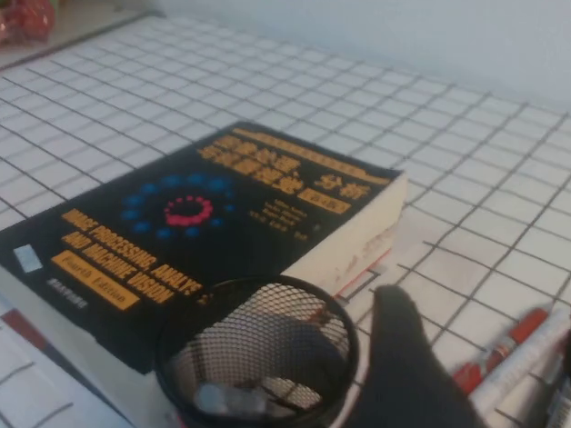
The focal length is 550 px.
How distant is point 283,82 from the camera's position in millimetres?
775

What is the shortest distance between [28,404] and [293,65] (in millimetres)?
620

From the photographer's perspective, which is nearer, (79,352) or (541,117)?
(79,352)

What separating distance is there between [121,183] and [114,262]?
0.340 ft

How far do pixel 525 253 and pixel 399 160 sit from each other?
17.7cm

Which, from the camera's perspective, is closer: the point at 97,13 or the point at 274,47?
the point at 274,47

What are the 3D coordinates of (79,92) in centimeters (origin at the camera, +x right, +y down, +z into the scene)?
(-28.5, -16.9, 76.3)

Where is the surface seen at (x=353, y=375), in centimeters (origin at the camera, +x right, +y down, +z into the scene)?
(2.9, 6.9, 23.3)

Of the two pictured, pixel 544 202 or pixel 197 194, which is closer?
pixel 197 194

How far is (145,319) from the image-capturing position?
0.314 metres

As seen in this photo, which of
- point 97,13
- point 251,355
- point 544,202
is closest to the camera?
point 251,355

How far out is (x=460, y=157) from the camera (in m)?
0.593

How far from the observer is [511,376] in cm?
33.7

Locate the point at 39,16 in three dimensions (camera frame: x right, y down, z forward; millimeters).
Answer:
(-428, -344, 963)

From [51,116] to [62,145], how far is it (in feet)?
0.294

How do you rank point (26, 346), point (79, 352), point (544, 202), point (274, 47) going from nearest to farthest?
point (79, 352) < point (26, 346) < point (544, 202) < point (274, 47)

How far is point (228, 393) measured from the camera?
273 millimetres

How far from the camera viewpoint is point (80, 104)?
2.385 ft

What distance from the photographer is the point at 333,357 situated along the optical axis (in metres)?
0.266

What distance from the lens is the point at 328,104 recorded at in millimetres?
711

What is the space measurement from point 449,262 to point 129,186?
0.868 feet

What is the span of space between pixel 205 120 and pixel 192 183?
0.255 m

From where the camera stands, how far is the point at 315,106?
70.6 centimetres
